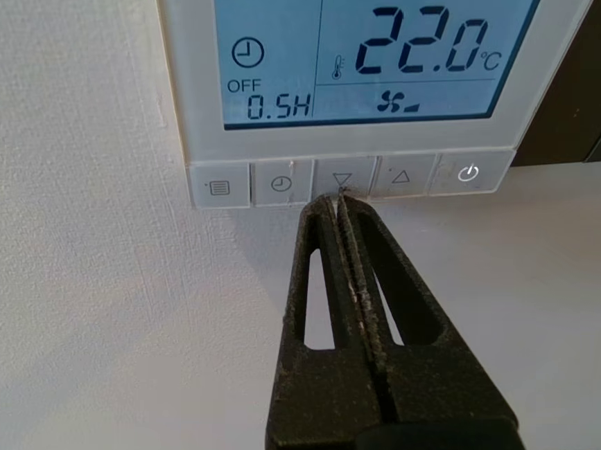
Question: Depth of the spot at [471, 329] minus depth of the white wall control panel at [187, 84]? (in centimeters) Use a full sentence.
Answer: From the viewpoint, the spot at [471, 329] is farther than the white wall control panel at [187, 84] by approximately 12.6 centimetres.

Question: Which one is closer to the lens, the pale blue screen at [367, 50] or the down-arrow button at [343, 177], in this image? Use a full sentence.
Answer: In the comparison between the pale blue screen at [367, 50] and the down-arrow button at [343, 177], the closer to the camera is the pale blue screen.

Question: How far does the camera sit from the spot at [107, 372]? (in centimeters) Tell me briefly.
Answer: The depth of the spot at [107, 372] is 19.4 centimetres.

